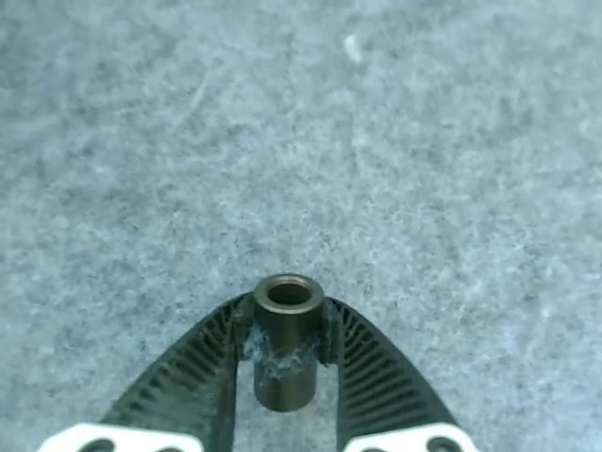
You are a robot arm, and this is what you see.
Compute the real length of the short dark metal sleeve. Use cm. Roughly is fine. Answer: 4 centimeters
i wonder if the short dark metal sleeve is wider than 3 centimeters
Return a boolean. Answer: false
